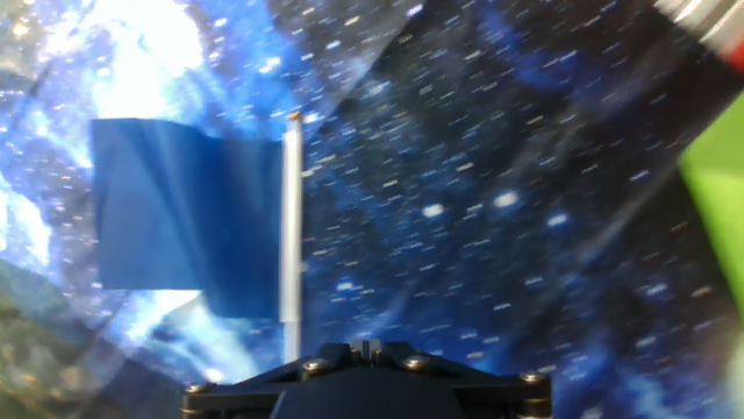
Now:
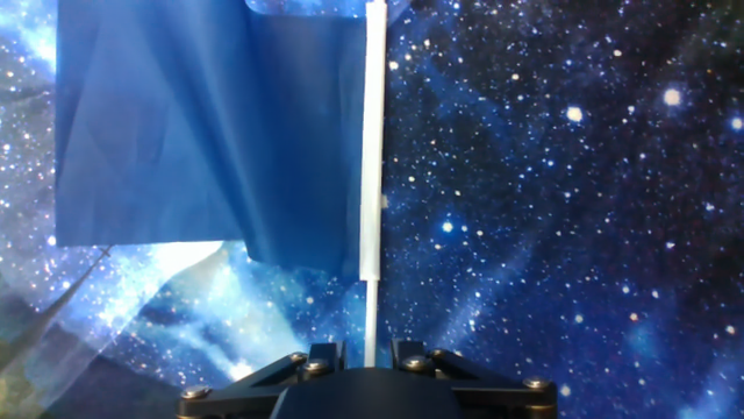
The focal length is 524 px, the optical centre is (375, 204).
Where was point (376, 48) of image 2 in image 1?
[295, 162]
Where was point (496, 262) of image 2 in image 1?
[376, 311]
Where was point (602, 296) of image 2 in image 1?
[448, 338]
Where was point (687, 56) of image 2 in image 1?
[517, 170]
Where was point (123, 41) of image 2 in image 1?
[132, 157]
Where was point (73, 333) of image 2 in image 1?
[113, 343]
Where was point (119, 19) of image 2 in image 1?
[128, 142]
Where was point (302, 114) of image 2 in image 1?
[247, 208]
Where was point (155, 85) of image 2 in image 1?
[153, 188]
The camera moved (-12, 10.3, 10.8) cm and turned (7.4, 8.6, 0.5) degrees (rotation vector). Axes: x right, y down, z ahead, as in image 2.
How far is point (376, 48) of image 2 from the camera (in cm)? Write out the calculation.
Match in image 1: (295, 162)
Lens distortion: small
With the camera's turn undone = (295, 162) rotated by (-7.4, -8.6, -0.5) degrees = (212, 231)
Shift in y = 231 − 48 = 183 px
Pixels from centre = 231 − 204 = 27 px
Depth = (focal length × move down − pixels from centre × move ahead) / shift = (524 × 10.3 − 27 × 10.8) / 183 = (5397.2 − 291.6) / 183 = 5105.6 / 183 = 27.9 cm
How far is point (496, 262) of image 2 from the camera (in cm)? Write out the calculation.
Match in image 1: (376, 311)
Lens distortion: small
With the camera's turn undone = (376, 311) rotated by (-7.4, -8.6, -0.5) degrees = (297, 386)
Shift in x = 297 − 496 = -199 px
Pixels from centre = 297 − 375 = -78 px
Depth = (focal length × move right − pixels from centre × move ahead) / shift = (524 × (-12) − (-78) × 10.8) / (-199) = (-6288 − (-842.4)) / (-199) = -5445.6 / (-199) = 27.4 cm
